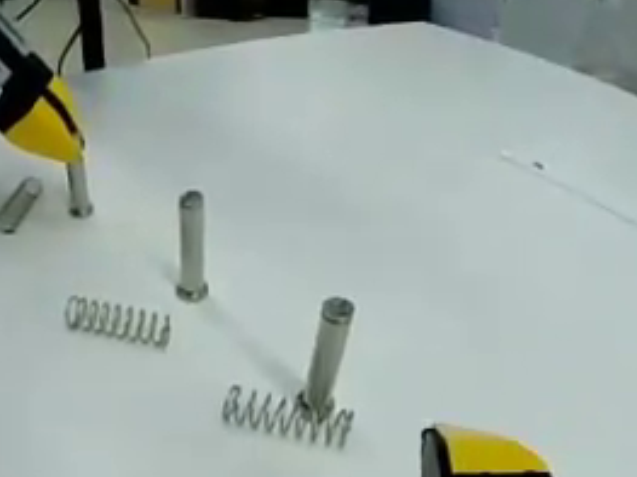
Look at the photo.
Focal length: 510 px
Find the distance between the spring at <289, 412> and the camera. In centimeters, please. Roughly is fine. approx. 21 cm
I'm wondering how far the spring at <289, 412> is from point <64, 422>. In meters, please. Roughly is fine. approx. 0.09 m
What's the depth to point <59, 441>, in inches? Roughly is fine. approx. 7 in
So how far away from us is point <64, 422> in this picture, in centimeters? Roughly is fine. approx. 18 cm
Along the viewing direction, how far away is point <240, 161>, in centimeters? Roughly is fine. approx. 40 cm
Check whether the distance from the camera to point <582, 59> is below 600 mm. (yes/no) no
